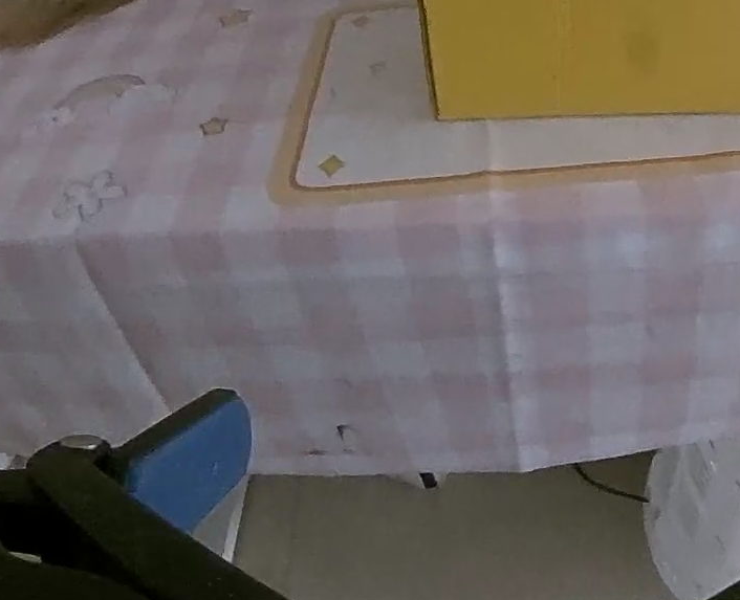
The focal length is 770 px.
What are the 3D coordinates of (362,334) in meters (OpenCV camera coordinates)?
(-0.004, 0.016, 0.372)

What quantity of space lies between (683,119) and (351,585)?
2.620 ft

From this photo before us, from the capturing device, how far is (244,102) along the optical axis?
42.2 cm

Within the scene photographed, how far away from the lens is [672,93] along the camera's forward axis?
0.339 m

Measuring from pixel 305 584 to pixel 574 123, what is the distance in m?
0.808

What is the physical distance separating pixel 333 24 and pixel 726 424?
0.337 metres

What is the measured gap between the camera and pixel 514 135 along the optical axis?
357 millimetres

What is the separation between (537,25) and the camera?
12.88 inches

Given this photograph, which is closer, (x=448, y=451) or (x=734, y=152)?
(x=734, y=152)

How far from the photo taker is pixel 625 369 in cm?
37.2

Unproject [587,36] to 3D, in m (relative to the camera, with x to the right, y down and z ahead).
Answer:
(0.095, -0.117, 0.326)

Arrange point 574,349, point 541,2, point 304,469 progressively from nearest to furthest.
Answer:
point 541,2, point 574,349, point 304,469

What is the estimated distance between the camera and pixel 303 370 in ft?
1.298

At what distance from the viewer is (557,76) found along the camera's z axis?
34.5cm

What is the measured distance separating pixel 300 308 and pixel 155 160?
0.113m

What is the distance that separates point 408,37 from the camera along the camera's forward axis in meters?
0.446

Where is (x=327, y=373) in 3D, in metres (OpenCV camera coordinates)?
(-0.022, 0.037, 0.395)

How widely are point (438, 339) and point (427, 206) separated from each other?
0.068 meters

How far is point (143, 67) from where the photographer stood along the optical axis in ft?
1.557

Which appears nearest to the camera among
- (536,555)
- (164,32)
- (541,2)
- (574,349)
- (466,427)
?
(541,2)

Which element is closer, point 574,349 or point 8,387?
point 574,349

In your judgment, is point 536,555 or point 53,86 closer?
point 53,86

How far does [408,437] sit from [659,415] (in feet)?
0.446
